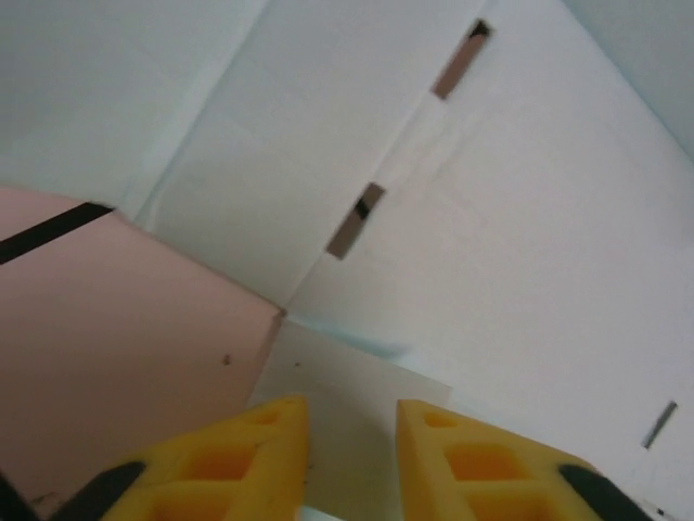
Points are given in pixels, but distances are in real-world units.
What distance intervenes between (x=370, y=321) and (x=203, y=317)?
4.4 cm

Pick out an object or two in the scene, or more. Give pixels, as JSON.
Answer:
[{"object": "paper box", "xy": [521, 271]}]

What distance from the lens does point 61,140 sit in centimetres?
8.9

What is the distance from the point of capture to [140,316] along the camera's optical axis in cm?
9.0

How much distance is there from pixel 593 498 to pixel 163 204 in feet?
0.312

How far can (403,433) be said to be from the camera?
84mm

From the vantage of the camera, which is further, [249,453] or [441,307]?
[441,307]

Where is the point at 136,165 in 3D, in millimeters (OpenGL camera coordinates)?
(-47, 22, -95)

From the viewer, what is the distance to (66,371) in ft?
0.269

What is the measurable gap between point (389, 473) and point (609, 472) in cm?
11.0

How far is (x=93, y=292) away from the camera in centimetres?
8.7

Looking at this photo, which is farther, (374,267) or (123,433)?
(374,267)

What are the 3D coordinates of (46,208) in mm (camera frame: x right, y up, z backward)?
(-60, 11, -85)

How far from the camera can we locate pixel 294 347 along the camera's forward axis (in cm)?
10.2

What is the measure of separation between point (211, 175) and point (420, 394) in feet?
0.235

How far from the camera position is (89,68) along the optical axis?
0.091 metres

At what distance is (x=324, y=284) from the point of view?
111 mm

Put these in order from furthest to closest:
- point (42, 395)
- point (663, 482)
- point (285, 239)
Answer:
point (663, 482)
point (285, 239)
point (42, 395)
